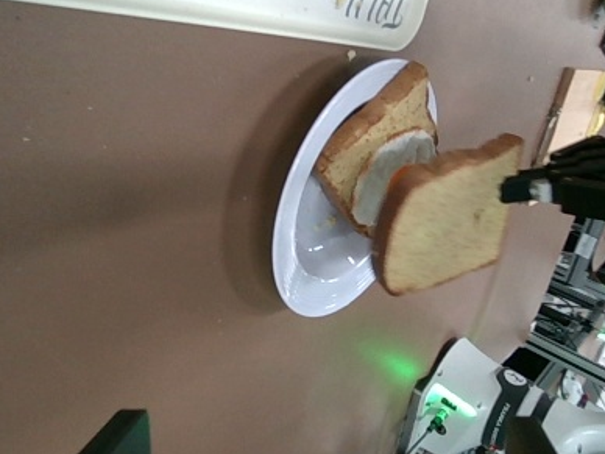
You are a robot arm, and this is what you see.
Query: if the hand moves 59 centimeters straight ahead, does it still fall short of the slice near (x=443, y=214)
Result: no
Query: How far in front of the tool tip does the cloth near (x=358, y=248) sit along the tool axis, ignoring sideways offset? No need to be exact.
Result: This photo doesn't show any cloth.
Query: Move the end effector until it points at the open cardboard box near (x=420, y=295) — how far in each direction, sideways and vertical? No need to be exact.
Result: No open cardboard box in view, so I can't say.
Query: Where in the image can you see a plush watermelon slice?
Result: I don't see the plush watermelon slice anywhere in the frame.
